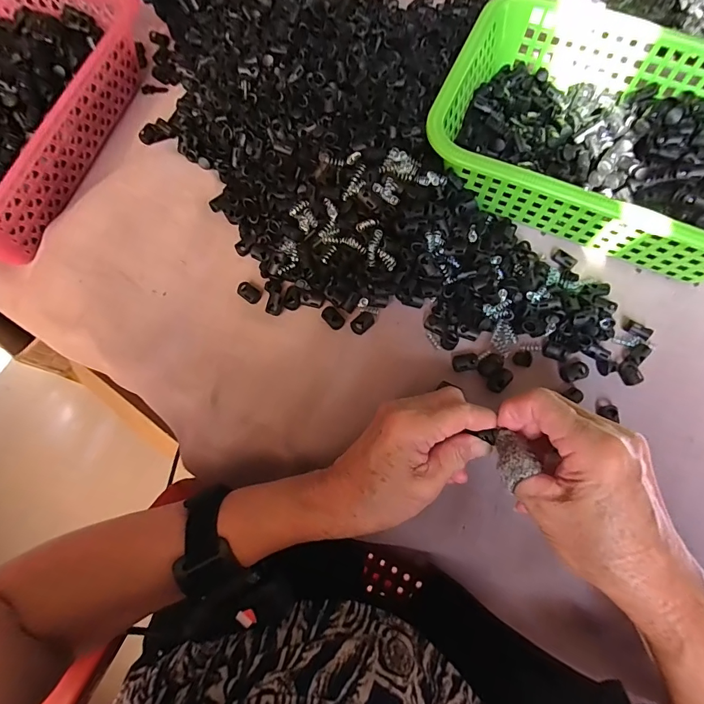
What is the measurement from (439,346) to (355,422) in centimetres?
9.6

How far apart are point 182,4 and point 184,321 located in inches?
15.77

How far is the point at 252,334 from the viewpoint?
34.7 centimetres

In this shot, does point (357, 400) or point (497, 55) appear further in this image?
point (497, 55)

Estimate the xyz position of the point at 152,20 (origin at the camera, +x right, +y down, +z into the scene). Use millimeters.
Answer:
(-234, -388, 470)

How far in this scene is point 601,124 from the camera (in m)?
0.36

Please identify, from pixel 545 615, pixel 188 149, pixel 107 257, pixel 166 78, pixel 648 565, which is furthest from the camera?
pixel 166 78

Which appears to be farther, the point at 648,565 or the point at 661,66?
the point at 661,66

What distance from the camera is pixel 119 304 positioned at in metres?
0.35

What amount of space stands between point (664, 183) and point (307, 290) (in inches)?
12.38

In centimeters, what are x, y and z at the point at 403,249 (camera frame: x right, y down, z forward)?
(4.4, -8.6, 33.8)

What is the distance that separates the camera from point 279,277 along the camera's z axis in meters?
0.35

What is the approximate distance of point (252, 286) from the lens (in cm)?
36.0

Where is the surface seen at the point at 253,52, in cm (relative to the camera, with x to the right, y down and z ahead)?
(-9.8, -29.9, 40.1)

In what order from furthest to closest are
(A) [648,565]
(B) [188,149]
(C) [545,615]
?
(B) [188,149] → (C) [545,615] → (A) [648,565]

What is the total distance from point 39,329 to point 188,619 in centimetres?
27.2

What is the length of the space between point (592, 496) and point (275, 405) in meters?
0.22

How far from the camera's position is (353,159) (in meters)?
0.34

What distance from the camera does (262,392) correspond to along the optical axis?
327 millimetres

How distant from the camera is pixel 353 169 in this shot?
34.0 cm

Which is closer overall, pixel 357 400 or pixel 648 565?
pixel 648 565

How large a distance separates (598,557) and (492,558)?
0.10 metres

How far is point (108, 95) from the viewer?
39.6 cm
